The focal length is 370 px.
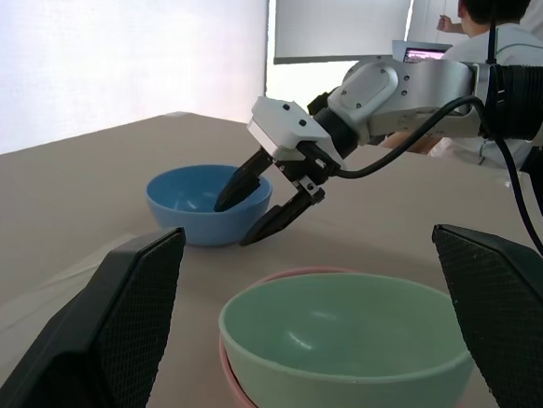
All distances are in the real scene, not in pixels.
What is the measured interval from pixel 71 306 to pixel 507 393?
8.3 centimetres

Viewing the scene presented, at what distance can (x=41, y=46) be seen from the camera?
0.783 m

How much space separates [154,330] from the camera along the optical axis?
78mm

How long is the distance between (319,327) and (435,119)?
17.6 centimetres

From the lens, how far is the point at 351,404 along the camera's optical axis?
15.6 centimetres

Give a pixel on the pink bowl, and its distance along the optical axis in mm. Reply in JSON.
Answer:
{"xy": [249, 405], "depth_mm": 185}

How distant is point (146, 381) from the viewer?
0.073m

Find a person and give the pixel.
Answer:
(482, 46)

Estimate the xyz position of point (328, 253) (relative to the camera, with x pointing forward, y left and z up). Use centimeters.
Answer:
(38.7, -6.1, -5.2)

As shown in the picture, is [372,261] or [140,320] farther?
[372,261]

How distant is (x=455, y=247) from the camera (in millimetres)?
90

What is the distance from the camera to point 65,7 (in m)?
0.806

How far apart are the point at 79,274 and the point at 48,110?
63.2 centimetres

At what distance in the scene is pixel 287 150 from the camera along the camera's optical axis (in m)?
0.278

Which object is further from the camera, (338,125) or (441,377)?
(338,125)

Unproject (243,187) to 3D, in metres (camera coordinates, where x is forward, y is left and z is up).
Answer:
(0.345, 0.025, 0.016)

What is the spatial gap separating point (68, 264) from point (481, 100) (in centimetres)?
39.6

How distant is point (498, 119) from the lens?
28.6 cm

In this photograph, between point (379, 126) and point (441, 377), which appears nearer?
point (441, 377)
